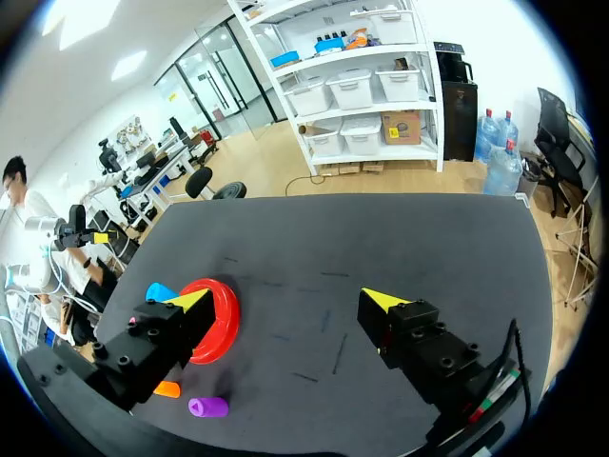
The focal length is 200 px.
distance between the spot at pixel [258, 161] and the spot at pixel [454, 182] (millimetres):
2211
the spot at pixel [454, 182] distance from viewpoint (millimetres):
1131
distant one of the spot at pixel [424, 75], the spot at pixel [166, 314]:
spot at pixel [424, 75]
